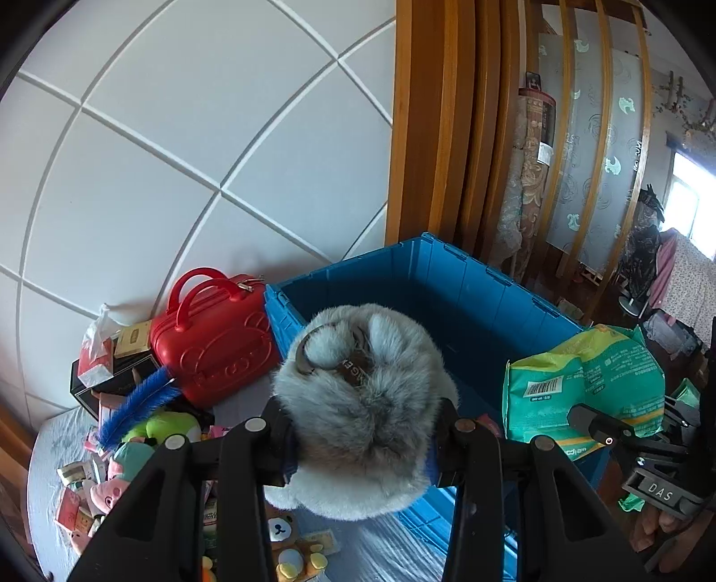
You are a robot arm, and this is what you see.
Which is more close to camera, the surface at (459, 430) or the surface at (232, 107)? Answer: The surface at (459, 430)
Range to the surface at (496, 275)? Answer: About 50.9 centimetres
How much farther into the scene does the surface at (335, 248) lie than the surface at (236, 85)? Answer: About 38.5 centimetres
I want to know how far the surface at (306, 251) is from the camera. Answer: About 73.8 centimetres
